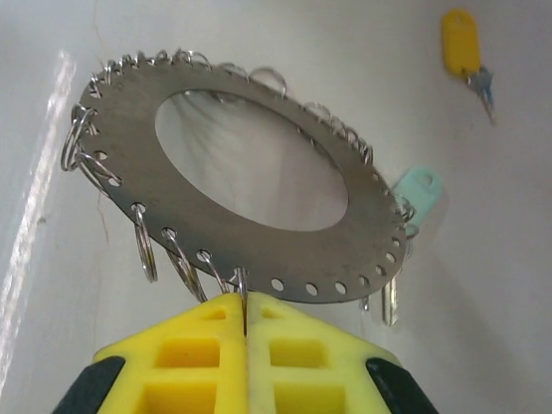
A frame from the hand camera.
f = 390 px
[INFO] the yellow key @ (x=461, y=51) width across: 0.9in.
